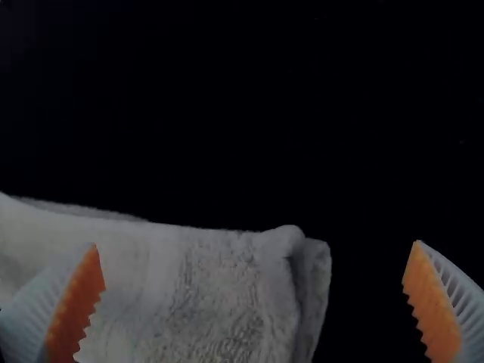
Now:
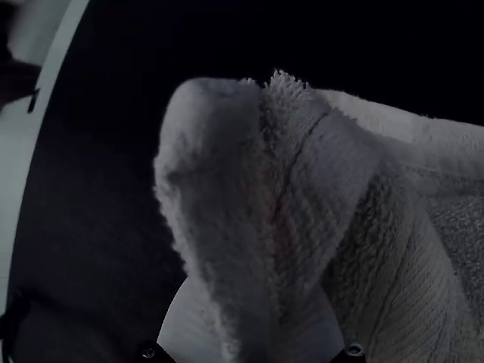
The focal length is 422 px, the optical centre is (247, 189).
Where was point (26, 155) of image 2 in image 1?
out of view
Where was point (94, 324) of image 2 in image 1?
out of view
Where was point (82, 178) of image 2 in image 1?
out of view
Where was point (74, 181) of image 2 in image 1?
out of view
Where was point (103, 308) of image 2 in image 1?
out of view
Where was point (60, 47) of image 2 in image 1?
out of view
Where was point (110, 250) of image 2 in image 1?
out of view
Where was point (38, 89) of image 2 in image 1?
out of view
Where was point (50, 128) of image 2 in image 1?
out of view
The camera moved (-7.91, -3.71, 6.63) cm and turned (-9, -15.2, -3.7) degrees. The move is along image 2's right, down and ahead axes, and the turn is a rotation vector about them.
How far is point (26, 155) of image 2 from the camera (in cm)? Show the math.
Same point in image 1: out of view, so can't triangulate
Estimated depth ~ 60.8 cm
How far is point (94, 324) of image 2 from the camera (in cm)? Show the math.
Same point in image 1: out of view, so can't triangulate
Estimated depth ~ 33.0 cm
